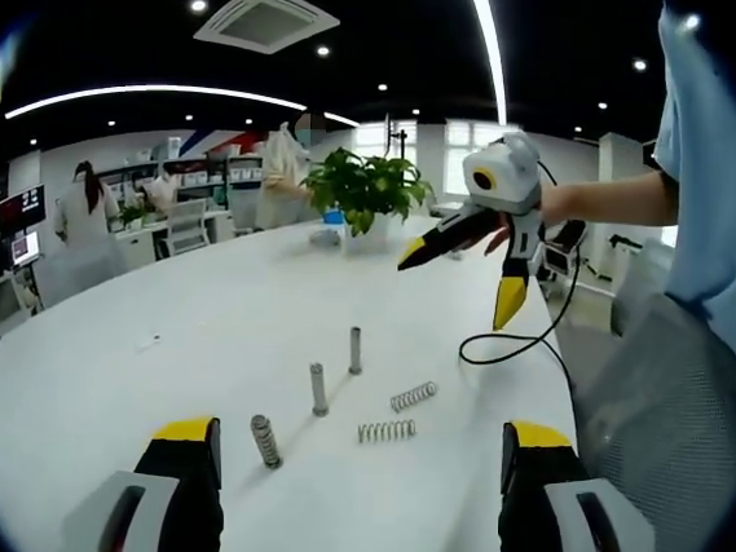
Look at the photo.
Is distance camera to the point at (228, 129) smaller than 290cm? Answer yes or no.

no

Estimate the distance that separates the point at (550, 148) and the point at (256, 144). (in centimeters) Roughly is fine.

598cm

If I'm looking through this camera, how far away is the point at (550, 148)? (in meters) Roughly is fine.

3.93m

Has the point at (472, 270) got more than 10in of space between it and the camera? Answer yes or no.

yes

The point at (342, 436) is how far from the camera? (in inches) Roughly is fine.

9in

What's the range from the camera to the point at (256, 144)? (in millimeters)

5142mm

